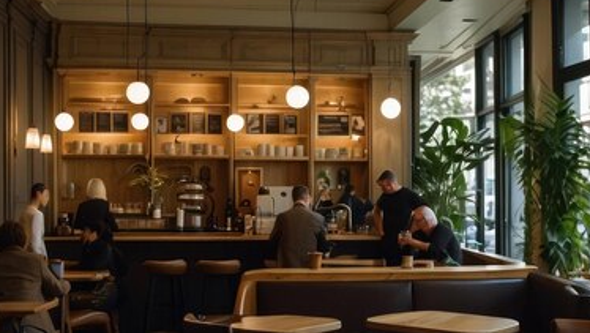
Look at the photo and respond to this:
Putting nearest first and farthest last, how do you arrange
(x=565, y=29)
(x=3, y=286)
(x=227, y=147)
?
(x=3, y=286)
(x=565, y=29)
(x=227, y=147)

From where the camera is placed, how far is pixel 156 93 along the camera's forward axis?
10.0 meters

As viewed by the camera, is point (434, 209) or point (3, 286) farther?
point (434, 209)

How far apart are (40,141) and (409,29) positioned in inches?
183

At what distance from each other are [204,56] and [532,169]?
163 inches

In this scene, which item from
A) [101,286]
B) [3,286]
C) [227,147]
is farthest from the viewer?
[227,147]

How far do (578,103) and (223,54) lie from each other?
4.11 meters

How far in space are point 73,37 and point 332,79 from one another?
10.4 ft

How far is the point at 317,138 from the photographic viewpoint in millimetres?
10165

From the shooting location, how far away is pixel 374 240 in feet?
27.2

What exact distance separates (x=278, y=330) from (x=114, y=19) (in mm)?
6802

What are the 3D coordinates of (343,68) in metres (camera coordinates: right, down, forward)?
(0.59, -1.20, 9.84)

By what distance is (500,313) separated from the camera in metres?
5.41

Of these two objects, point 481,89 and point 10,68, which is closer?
point 10,68

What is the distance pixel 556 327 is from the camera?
351 cm

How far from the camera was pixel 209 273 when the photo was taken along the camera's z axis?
7.28m

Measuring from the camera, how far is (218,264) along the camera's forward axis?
23.7 ft

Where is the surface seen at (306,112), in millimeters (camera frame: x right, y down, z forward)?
(150, -684, 10179)

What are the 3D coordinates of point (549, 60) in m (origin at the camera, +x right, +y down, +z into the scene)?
(2.72, -1.13, 8.56)

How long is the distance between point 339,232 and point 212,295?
65.9 inches

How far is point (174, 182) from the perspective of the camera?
9906 millimetres

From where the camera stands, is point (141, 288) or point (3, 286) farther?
point (141, 288)

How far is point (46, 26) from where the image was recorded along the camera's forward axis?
9.21m
